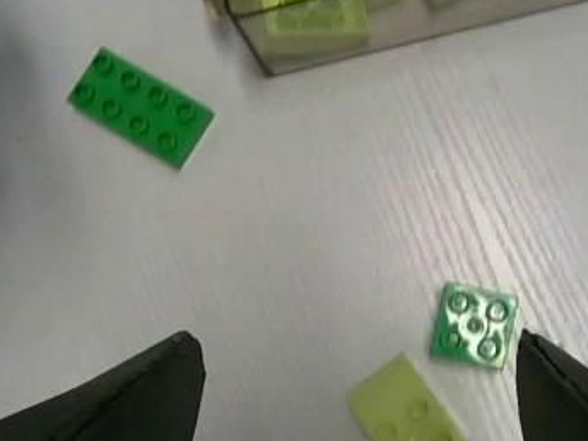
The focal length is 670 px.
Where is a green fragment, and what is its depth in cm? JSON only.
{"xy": [118, 94], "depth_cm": 31.9}
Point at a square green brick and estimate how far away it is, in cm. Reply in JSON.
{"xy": [476, 320], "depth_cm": 28.1}
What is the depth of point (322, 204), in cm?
31.2
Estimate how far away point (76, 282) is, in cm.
31.5
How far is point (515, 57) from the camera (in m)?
0.315
